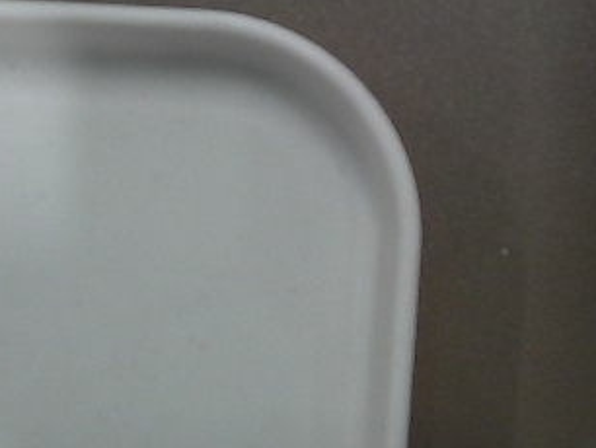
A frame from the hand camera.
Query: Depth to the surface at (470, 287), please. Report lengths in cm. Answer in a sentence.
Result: The depth of the surface at (470, 287) is 15.4 cm.
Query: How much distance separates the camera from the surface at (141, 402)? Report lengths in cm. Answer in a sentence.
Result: Looking through the camera, the surface at (141, 402) is about 15.5 cm away.
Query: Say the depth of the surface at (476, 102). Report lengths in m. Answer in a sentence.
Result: The z-distance from the camera to the surface at (476, 102) is 0.149 m.
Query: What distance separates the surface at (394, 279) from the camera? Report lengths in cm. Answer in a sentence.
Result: Relative to the camera, the surface at (394, 279) sits at a depth of 15.2 cm.
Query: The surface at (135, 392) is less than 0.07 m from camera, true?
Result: no
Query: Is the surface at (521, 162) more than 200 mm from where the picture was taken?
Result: no
